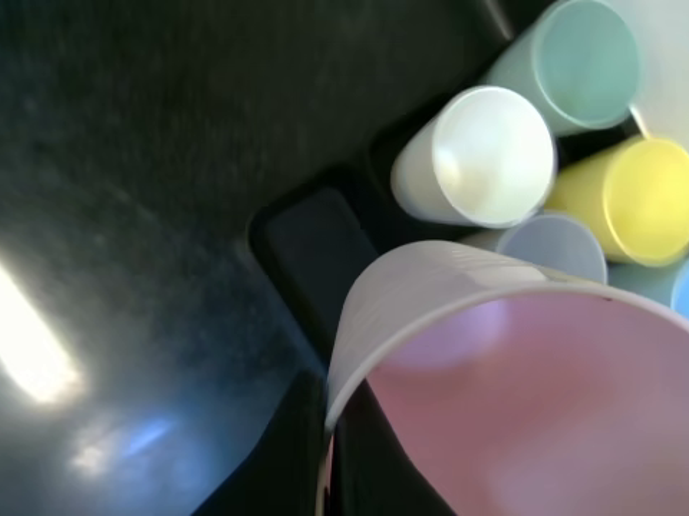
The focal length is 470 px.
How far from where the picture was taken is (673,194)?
302mm

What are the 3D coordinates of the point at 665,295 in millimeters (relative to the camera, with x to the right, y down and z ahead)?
(197, 24, 304)

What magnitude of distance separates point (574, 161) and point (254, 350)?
0.870ft

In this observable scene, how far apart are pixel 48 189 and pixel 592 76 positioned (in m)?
0.34

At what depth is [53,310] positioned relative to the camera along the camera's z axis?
0.26 meters

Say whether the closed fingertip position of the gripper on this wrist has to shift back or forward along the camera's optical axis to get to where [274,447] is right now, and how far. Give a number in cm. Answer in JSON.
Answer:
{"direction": "back", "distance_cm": 2.5}

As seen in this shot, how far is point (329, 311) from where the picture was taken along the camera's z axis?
1.047 feet

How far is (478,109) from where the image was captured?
0.869ft

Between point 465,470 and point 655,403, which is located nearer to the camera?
point 655,403

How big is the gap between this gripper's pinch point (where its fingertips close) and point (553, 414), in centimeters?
7.5

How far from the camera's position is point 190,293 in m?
0.29

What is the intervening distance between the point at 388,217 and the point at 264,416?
0.16 meters

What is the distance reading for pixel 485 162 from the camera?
0.919 ft

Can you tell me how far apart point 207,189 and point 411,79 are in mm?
173

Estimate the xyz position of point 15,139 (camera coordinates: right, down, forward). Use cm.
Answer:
(-19.7, -7.1, 26.0)

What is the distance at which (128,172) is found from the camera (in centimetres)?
28.1

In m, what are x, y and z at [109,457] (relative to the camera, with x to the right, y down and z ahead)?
(-0.142, 0.122, 0.269)

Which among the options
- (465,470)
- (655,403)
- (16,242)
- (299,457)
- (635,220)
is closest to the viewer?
(299,457)

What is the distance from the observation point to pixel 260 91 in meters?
0.31

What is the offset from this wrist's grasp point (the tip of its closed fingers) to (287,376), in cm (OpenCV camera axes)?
(-3.0, 4.3, 21.2)

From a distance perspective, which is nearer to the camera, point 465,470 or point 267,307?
point 465,470

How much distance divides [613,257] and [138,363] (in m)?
0.30

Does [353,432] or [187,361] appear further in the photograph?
[187,361]

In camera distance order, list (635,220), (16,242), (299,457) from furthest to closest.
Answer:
(635,220) → (16,242) → (299,457)

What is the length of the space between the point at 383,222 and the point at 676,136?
0.651 ft

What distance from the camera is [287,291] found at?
0.31 metres

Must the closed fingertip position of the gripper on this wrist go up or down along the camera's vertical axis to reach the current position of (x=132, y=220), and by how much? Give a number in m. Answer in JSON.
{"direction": "up", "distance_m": 0.060}
